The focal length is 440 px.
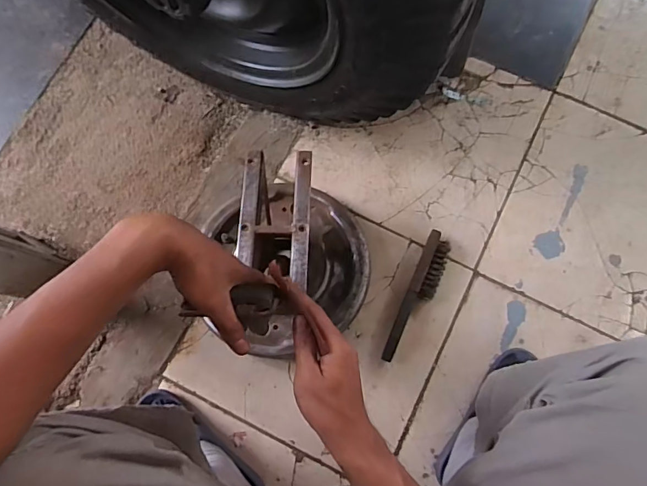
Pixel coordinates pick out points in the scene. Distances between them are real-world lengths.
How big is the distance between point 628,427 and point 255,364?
545 millimetres

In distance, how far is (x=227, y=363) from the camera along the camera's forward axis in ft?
2.431

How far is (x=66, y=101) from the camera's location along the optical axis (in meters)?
0.909

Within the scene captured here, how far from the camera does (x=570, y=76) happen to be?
2.843 feet

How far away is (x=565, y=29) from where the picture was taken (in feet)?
2.912

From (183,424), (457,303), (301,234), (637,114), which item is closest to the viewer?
(183,424)

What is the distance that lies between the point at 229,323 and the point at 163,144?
1.966ft

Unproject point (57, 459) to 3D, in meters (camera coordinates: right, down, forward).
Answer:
(-0.180, 0.147, 0.300)

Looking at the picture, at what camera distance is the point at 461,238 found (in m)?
0.786

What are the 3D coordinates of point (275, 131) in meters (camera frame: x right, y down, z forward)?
(-0.091, -0.214, 0.874)

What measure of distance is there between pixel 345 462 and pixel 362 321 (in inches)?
15.11

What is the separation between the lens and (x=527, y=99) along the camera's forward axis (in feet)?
2.840

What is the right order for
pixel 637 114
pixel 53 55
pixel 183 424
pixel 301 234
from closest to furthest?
pixel 183 424
pixel 301 234
pixel 637 114
pixel 53 55

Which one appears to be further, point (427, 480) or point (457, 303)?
point (457, 303)

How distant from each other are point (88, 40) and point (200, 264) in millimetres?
818

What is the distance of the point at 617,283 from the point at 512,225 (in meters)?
0.202

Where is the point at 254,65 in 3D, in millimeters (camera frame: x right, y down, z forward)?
(-111, -286, 736)

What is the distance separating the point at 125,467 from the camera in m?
0.336

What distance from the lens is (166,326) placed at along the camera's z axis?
2.504 feet

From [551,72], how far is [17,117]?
3.456 ft

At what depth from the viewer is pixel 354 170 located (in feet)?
2.754

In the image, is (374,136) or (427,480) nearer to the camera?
(427,480)

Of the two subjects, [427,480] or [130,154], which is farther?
[130,154]
